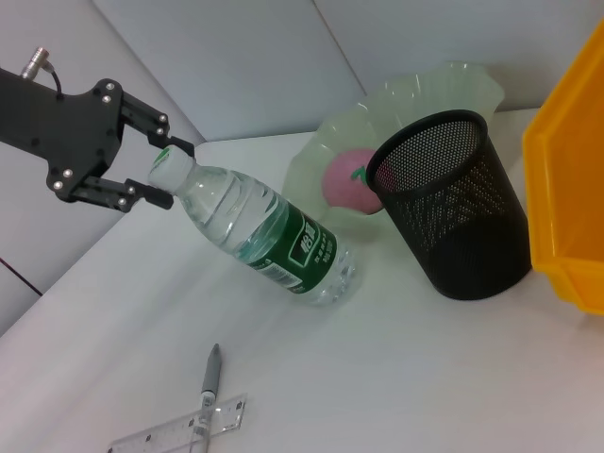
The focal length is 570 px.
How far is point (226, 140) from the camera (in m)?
0.939
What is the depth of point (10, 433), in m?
0.604
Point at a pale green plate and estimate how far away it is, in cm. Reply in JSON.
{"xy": [425, 93], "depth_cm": 56.9}
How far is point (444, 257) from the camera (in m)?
0.375
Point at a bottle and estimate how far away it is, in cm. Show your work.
Pixel: (274, 240)
Edge pixels: (155, 158), (347, 286)
Span in pixels = √((347 - 155)² + (286 - 158)²) = 231 px
Real span ≈ 18.4 cm
Depth = focal length · real span / span in pixels = 570 · 18.4 / 231 = 45.4 cm
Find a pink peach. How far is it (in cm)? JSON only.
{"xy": [347, 178], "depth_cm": 50.9}
